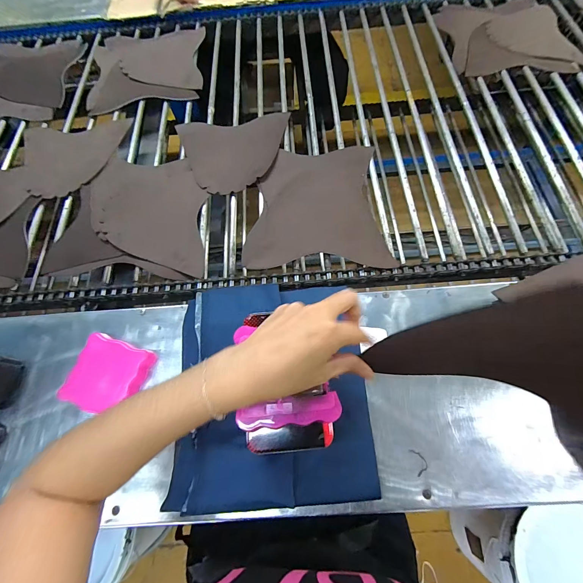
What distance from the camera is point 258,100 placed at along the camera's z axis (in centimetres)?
71.0

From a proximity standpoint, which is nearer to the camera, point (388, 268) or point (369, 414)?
point (369, 414)

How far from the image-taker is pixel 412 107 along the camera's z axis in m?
0.677

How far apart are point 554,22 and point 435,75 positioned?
15.08 inches

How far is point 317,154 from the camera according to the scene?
63.3 cm

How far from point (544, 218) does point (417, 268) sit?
26.2cm

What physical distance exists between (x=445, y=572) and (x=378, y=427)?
3.384 ft

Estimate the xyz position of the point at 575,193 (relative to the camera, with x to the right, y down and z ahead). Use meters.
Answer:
(0.533, -0.184, 0.562)

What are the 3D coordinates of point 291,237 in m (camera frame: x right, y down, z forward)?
(0.000, -0.104, 0.575)

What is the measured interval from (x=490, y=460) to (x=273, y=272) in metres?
0.413

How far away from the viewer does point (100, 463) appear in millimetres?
247

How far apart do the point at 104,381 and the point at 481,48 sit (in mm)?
1069

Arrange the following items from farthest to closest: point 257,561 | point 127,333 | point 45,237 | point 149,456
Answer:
point 45,237 > point 127,333 > point 257,561 > point 149,456

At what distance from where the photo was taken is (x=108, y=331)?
1.591ft

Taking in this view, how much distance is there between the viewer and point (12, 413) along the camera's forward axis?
444 millimetres

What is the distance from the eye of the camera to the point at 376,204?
22.92 inches

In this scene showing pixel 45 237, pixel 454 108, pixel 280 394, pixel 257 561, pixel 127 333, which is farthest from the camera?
pixel 454 108

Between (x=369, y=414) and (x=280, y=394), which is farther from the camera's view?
(x=369, y=414)

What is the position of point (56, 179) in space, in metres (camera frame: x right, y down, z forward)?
(-0.508, -0.243, 0.649)

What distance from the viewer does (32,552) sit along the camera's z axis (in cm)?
20.8

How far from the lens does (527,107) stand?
668mm

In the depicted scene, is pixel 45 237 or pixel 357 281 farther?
pixel 45 237

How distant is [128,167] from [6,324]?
37.2 centimetres
